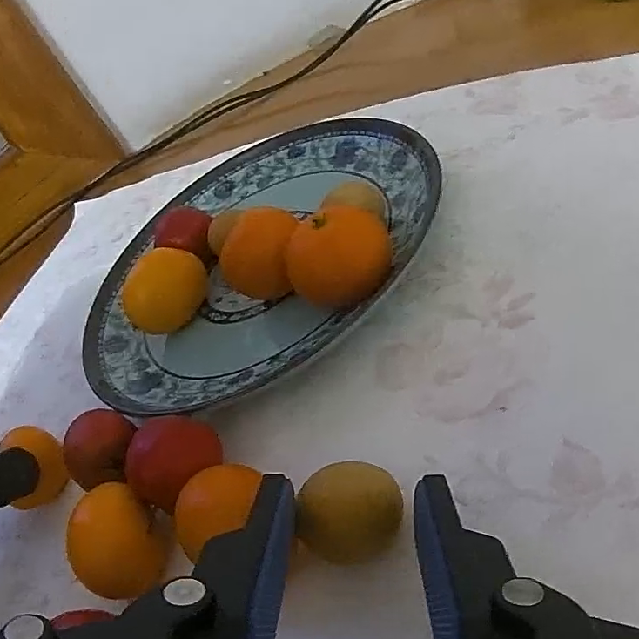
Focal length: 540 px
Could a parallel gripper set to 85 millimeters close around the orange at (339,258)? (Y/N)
Y
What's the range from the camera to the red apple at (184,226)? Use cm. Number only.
23
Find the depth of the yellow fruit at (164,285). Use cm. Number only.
20
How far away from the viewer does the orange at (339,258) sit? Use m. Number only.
0.16
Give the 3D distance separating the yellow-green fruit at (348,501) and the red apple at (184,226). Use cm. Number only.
16
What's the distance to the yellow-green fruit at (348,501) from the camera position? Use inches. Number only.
5
